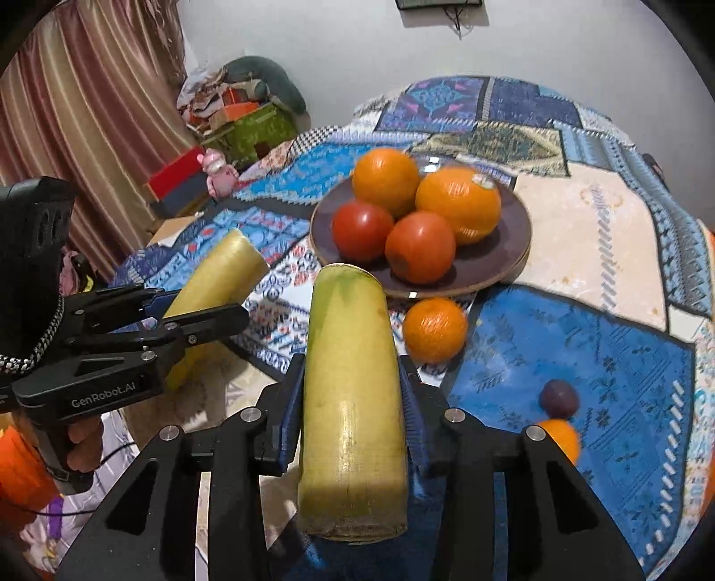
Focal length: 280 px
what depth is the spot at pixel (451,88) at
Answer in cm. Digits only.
45.0
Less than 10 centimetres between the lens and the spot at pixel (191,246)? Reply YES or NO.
NO.
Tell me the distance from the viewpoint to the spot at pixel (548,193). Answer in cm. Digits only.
22.0
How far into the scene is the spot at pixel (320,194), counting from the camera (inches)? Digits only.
12.2
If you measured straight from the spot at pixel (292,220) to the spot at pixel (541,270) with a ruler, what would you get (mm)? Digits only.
244
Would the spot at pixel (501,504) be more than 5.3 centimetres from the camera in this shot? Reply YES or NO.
YES.
